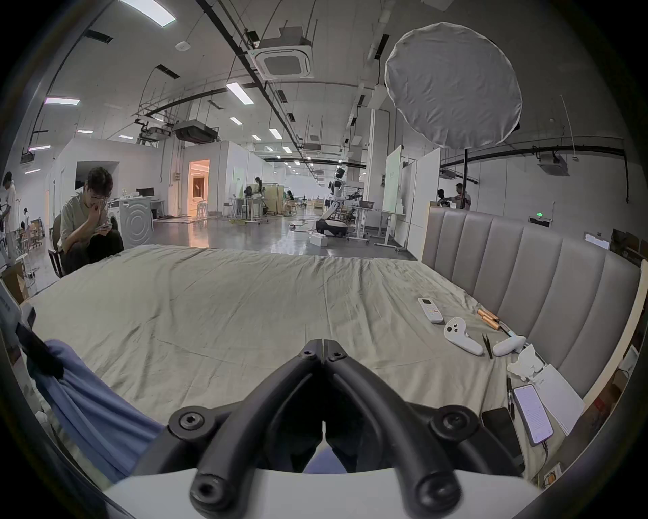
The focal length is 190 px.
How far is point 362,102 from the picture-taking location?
198.54 inches

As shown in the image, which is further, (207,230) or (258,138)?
(258,138)

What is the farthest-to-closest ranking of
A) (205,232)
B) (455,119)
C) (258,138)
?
(258,138)
(205,232)
(455,119)

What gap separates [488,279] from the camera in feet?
1.78

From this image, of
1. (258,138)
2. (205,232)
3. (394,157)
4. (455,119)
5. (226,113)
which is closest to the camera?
(455,119)

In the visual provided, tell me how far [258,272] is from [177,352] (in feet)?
1.58

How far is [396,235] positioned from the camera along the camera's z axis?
4130 millimetres

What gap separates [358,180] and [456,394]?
7.42 metres

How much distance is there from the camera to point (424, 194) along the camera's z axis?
2665mm

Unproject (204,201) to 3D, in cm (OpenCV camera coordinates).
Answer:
(-451.7, -219.2, 610.6)

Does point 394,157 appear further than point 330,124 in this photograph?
No

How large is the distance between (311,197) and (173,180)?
5.52 m

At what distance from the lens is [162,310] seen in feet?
1.31

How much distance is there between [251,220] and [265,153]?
3.71 metres

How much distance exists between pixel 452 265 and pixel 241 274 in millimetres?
932

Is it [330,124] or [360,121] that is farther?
[330,124]

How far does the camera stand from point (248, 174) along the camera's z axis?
6813 mm

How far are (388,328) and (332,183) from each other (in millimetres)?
3935

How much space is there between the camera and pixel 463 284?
0.69 meters

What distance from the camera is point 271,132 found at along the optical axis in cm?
639.7

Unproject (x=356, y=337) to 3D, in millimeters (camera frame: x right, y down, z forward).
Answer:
(78, 185, 432)

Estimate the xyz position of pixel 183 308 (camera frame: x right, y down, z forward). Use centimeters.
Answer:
(-39.7, 13.7, 43.3)

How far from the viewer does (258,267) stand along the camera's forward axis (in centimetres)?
80.7
